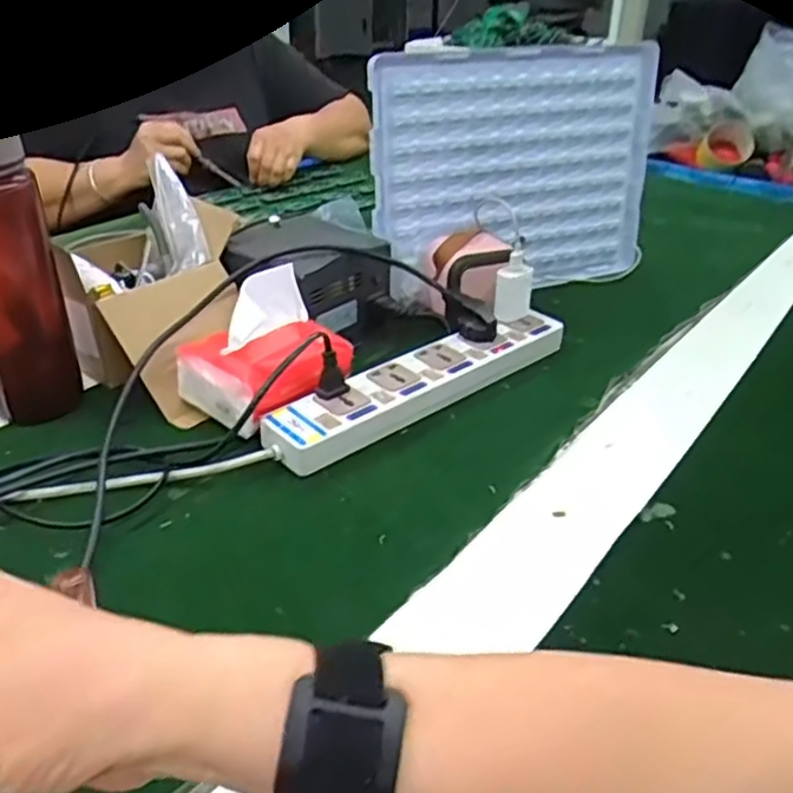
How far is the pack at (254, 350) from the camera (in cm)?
62.2
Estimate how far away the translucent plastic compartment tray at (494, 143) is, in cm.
81.7
